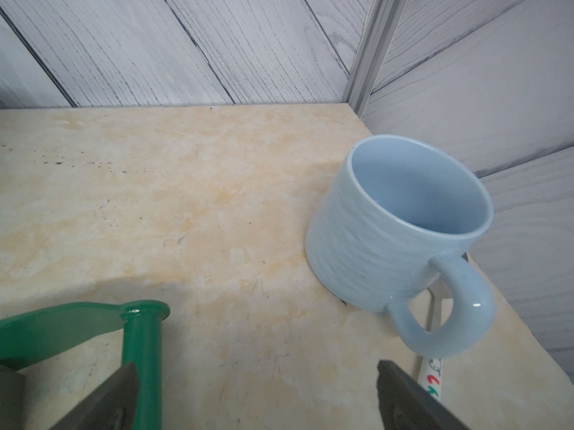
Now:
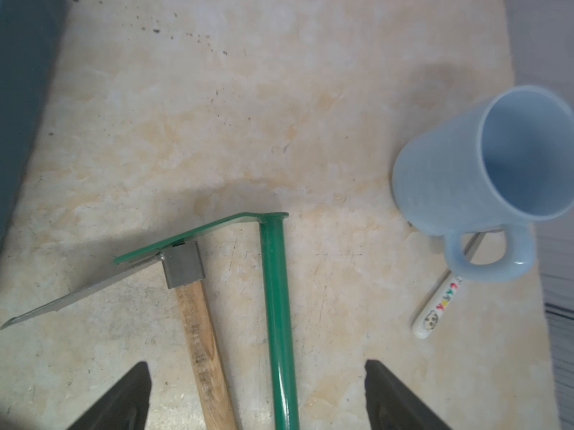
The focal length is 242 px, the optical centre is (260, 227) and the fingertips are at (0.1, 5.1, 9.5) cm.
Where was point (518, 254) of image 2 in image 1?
[468, 292]
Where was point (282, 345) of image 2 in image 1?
out of view
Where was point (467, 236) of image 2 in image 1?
[419, 304]
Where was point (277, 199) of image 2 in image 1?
[165, 296]
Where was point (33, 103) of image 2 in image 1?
out of view
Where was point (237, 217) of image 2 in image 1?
[89, 320]
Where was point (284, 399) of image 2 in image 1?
out of view
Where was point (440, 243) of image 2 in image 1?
[390, 319]
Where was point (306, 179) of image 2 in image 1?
[205, 268]
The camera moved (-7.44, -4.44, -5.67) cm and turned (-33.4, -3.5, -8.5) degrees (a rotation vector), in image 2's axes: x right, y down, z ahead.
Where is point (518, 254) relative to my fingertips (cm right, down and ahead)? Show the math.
Match in image 1: (468, 292)
Lens distortion: small
Without the rotation = (468, 292) rotated by (33.4, 3.5, 8.5) degrees = (489, 180)
Shift in y = 180 - 254 = -74 px
Pixels from centre = 180 - 227 = -47 px
Depth = (focal length * move down - pixels from centre * move ahead) / shift = (242 * (-4.44) - (-47) * (-5.67)) / (-74) = (-1074.48 - 266.49) / (-74) = -1340.97 / (-74) = 18.1 cm
Right of the camera ≈ 19.4 cm
Down from the camera ≈ 1.8 cm
From the fingertips = (right, down, depth) - fingertips = (19.4, 1.8, 18.1) - (0.1, 5.1, 9.5) = (19.3, -3.3, 8.6) cm
Would closing now pinch that exact spot? no
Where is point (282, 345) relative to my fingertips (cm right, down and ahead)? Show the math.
Match in image 1: out of view, so can't triangulate
Depth ≈ 20.9 cm
Right of the camera ≈ 1.9 cm
Down from the camera ≈ 9.4 cm
From the fingertips = (right, down, depth) - fingertips = (1.9, 9.4, 20.9) - (0.1, 5.1, 9.5) = (1.8, 4.3, 11.4) cm
Would closing now pinch that exact spot? no
